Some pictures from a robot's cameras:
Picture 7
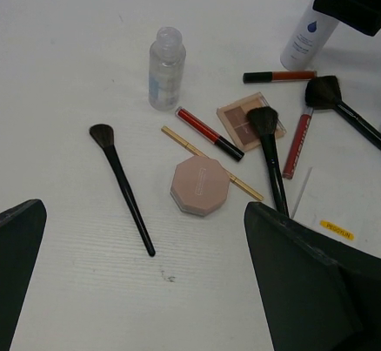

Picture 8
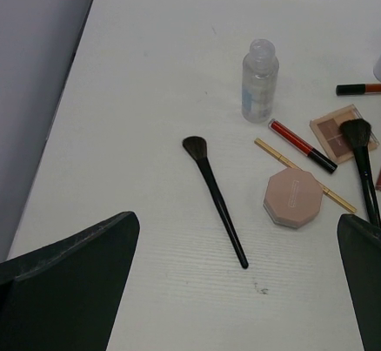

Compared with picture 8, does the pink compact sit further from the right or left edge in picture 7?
right
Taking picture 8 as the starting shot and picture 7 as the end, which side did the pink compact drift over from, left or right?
right
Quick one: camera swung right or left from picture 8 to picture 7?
right
